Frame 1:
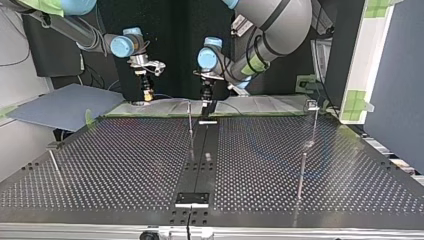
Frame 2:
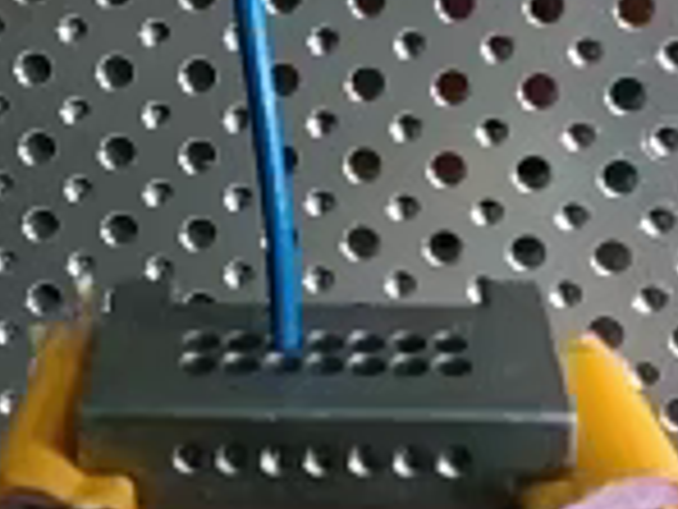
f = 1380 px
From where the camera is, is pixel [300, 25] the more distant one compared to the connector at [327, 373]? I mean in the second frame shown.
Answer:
Yes
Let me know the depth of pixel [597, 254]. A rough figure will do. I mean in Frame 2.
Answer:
Roughly 13 inches
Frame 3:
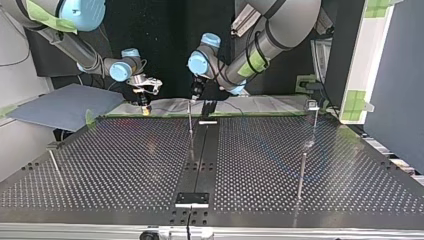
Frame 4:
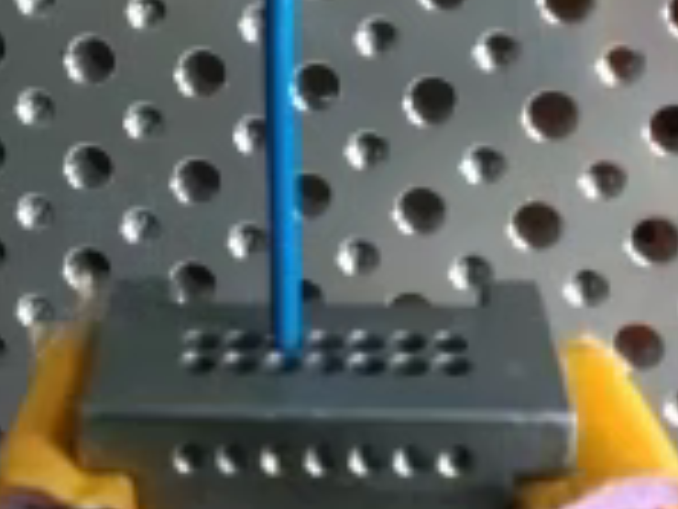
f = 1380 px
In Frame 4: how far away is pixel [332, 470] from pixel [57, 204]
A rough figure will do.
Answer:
Roughly 6 inches
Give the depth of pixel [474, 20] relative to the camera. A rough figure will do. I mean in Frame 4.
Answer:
Roughly 9 inches
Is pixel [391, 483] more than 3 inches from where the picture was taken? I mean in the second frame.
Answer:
Yes
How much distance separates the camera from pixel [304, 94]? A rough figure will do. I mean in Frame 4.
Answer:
Roughly 9 inches
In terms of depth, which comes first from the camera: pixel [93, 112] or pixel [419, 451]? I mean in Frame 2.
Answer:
Pixel [419, 451]
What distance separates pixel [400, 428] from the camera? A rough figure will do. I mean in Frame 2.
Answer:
Roughly 4 inches
